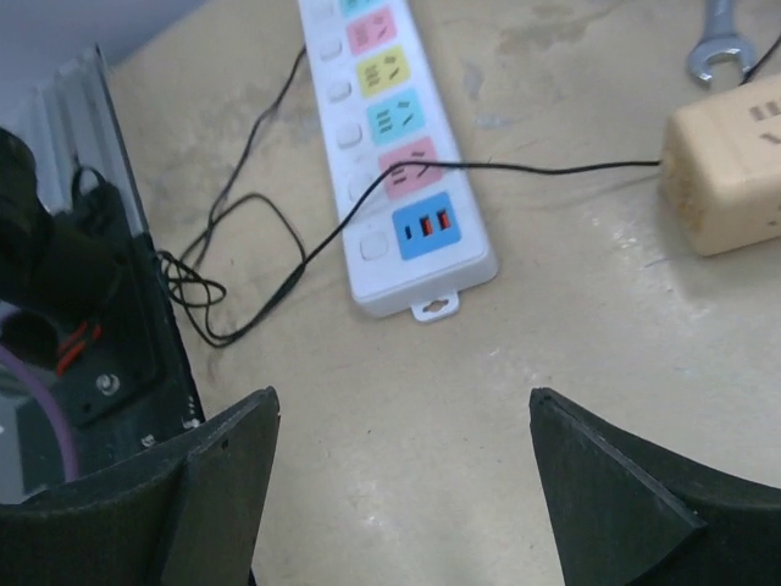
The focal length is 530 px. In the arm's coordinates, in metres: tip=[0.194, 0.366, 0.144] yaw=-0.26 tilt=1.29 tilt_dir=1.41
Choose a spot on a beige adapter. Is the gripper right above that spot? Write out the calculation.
Beige adapter: pixel (762, 151)
Spot straight below the gripper: (490, 466)
Gap right in the picture ≈ 0.133 m
Gap up in the picture ≈ 0.109 m
Picture right, in the arm's axes = (cos(yaw), sin(yaw)) = (cos(-0.26), sin(-0.26)) = (0.966, -0.257)
Picture up, in the arm's axes = (-sin(yaw), cos(yaw)) = (0.257, 0.966)
Move = gap right · picture right + gap up · picture up = 0.133 · (0.966, -0.257) + 0.109 · (0.257, 0.966) = (0.156, 0.071) m
Target = tip + move = (0.194, 0.366) + (0.156, 0.071) = (0.350, 0.437) m
Distance to move = √(0.156² + 0.071²) = 0.171 m
Lined up (within 0.02 m)? 0.171 ≥ 0.02, so no
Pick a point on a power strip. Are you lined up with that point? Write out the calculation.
Power strip: pixel (417, 247)
Spot straight below the gripper: (490, 466)
Gap right in the picture ≈ -0.025 m
Gap up in the picture ≈ 0.109 m
Picture right, in the arm's axes = (cos(yaw), sin(yaw)) = (cos(-0.26), sin(-0.26)) = (0.966, -0.257)
Picture up, in the arm's axes = (-sin(yaw), cos(yaw)) = (0.257, 0.966)
Move = gap right · picture right + gap up · picture up = -0.025 · (0.966, -0.257) + 0.109 · (0.257, 0.966) = (0.004, 0.112) m
Target = tip + move = (0.194, 0.366) + (0.004, 0.112) = (0.198, 0.478) m
Distance to move = √(0.004² + 0.112²) = 0.112 m
Lined up (within 0.02 m)? 0.112 ≥ 0.02, so no
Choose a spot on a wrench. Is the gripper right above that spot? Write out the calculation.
Wrench: pixel (723, 45)
Spot straight below the gripper: (490, 466)
Gap right in the picture ≈ 0.154 m
Gap up in the picture ≈ 0.223 m
Picture right, in the arm's axes = (cos(yaw), sin(yaw)) = (cos(-0.26), sin(-0.26)) = (0.966, -0.257)
Picture up, in the arm's axes = (-sin(yaw), cos(yaw)) = (0.257, 0.966)
Move = gap right · picture right + gap up · picture up = 0.154 · (0.966, -0.257) + 0.223 · (0.257, 0.966) = (0.206, 0.176) m
Target = tip + move = (0.194, 0.366) + (0.206, 0.176) = (0.400, 0.542) m
Distance to move = √(0.206² + 0.176²) = 0.271 m
Lined up (within 0.02 m)? 0.271 ≥ 0.02, so no
